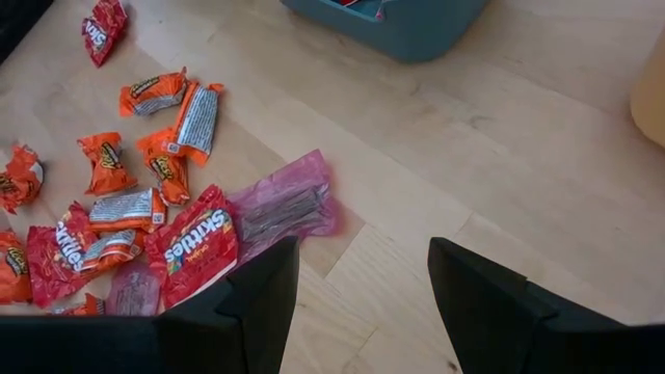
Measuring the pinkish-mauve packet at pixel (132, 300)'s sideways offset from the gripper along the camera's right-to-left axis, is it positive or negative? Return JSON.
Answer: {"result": "positive"}
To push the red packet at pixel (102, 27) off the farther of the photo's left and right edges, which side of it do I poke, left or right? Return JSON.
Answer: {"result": "left"}
